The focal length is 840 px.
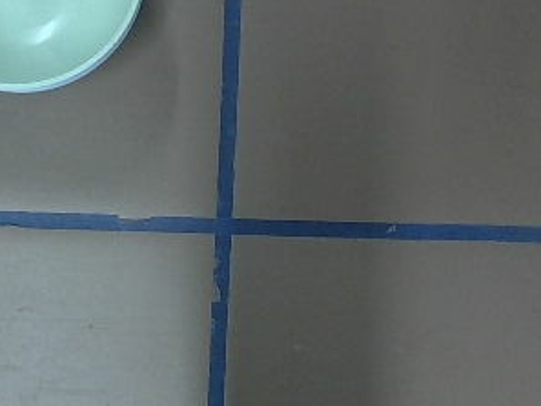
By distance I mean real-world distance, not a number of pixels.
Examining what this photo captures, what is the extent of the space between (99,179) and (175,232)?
0.185ft

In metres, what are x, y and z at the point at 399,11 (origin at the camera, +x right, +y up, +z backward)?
(0.076, 0.113, -0.519)

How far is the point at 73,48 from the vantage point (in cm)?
47.8

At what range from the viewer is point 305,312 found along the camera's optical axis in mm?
522

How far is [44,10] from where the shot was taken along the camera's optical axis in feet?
1.590

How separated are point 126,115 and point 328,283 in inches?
6.29

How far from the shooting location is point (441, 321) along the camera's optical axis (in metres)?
0.533

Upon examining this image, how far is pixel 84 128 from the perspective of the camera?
1.643 ft

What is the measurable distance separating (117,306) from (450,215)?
0.211 meters

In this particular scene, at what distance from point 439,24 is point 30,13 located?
9.55 inches

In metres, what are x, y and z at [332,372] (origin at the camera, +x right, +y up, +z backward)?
(0.038, -0.105, -0.526)

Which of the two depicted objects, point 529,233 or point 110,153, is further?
point 529,233

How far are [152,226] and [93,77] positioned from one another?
96 millimetres

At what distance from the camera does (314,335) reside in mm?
524

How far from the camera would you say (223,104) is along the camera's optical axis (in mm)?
510

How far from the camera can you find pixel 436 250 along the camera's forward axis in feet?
1.739

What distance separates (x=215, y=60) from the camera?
50.8cm

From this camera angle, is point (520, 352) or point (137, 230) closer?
point (137, 230)

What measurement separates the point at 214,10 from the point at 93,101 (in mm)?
90

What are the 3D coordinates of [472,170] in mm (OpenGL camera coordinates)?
(121, 19, -530)
